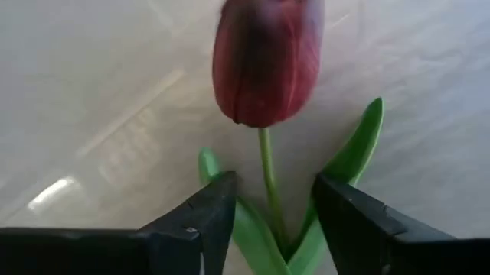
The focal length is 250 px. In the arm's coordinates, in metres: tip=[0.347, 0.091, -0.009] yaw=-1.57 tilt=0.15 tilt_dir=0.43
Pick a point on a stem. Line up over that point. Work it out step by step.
Stem: at (266, 163)
Where the gripper would land: (270, 183)
Error right in the picture ~ -0.002 m
Error up in the picture ~ 0.009 m
Picture right, in the arm's axes = (cos(yaw), sin(yaw)) = (cos(-1.57), sin(-1.57)) = (0.001, -1.000)
Picture up, in the arm's axes = (-sin(yaw), cos(yaw)) = (1.000, 0.001)
Move = error right * picture right + error up * picture up = -0.002 * (0.001, -1.000) + 0.009 * (1.000, 0.001) = (0.009, 0.002) m
Goal = tip + move = (0.347, 0.091) + (0.009, 0.002) = (0.356, 0.093) m
Length of the move = sqrt(0.009**2 + 0.002**2) = 0.009 m
Lined up before moving (within 0.02 m)? 0.009 < 0.02, so yes
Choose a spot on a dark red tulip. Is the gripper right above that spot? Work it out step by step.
Dark red tulip: at (268, 61)
Where the gripper would land: (270, 183)
Error right in the picture ~ -0.001 m
Error up in the picture ~ 0.050 m
Picture right, in the arm's axes = (cos(yaw), sin(yaw)) = (cos(-1.57), sin(-1.57)) = (0.001, -1.000)
Picture up, in the arm's axes = (-sin(yaw), cos(yaw)) = (1.000, 0.001)
Move = error right * picture right + error up * picture up = -0.001 * (0.001, -1.000) + 0.050 * (1.000, 0.001) = (0.050, 0.001) m
Goal = tip + move = (0.347, 0.091) + (0.050, 0.001) = (0.397, 0.092) m
Length of the move = sqrt(0.050**2 + 0.001**2) = 0.050 m
Lined up (within 0.02 m)? 0.050 >= 0.02, so no
